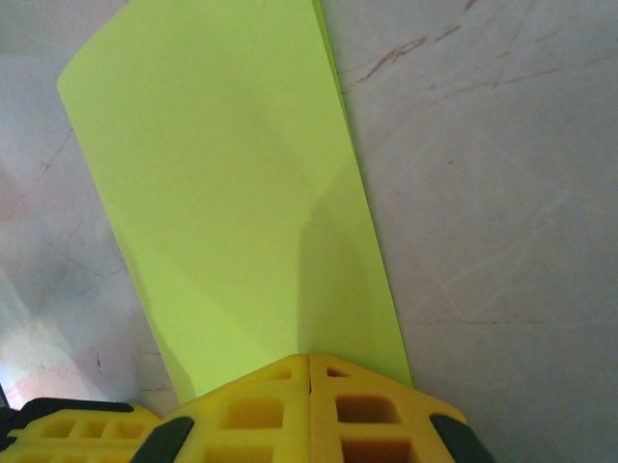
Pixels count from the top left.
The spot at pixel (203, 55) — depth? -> 8.6 centimeters
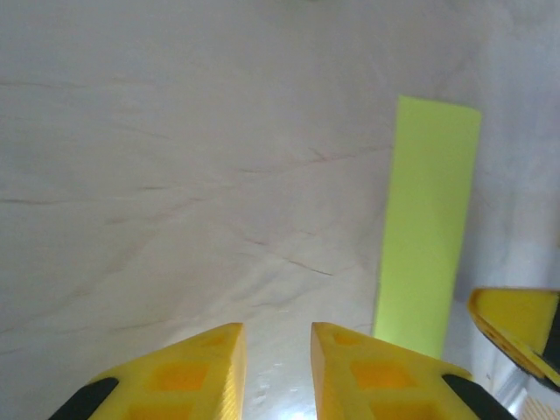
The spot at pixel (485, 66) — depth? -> 21.5 centimeters
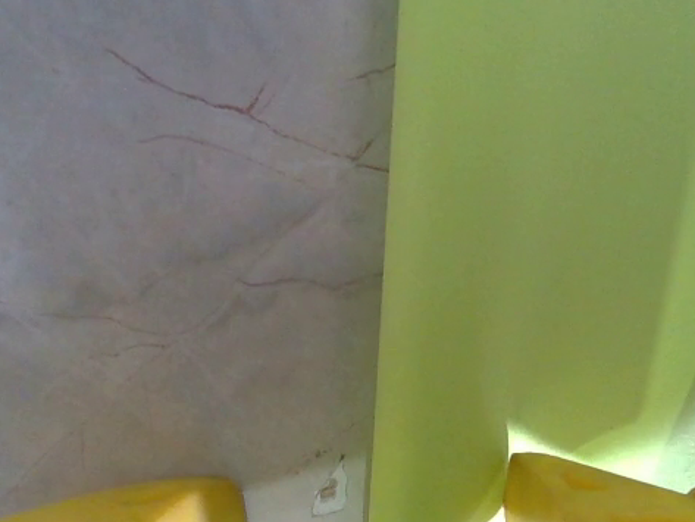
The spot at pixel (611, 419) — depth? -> 9.9 centimeters
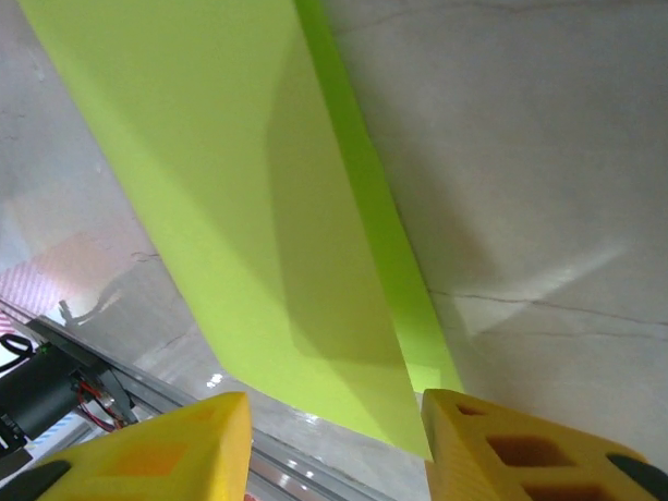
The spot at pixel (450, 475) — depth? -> 7.1 centimeters
